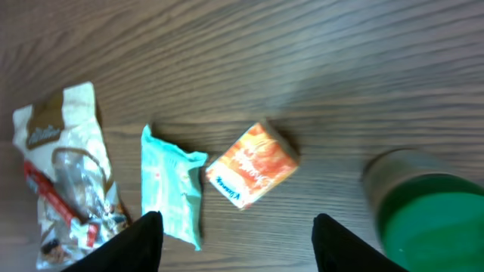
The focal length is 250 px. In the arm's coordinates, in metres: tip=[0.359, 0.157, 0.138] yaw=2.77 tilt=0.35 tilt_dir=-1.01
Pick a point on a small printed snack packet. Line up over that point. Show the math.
Small printed snack packet: pixel (258, 162)
Where the gripper would land: (281, 146)
Gap right in the image ≈ -0.019 m
Gap up in the image ≈ -0.016 m
Image right, in the arm's axes = (cos(yaw), sin(yaw)) = (cos(2.77), sin(2.77)) = (-0.932, 0.363)
Image up, in the arm's axes = (-sin(yaw), cos(yaw)) = (-0.363, -0.932)
Move = gap right × image right + gap up × image up = -0.019 × (-0.932, 0.363) + (-0.016) × (-0.363, -0.932) = (0.024, 0.008) m
Goal = tip + move = (0.359, 0.157) + (0.024, 0.008) = (0.383, 0.165) m
Distance to move = √(0.024² + 0.008²) = 0.025 m
Lined up already (within 0.02 m)? 0.025 ≥ 0.02, so no
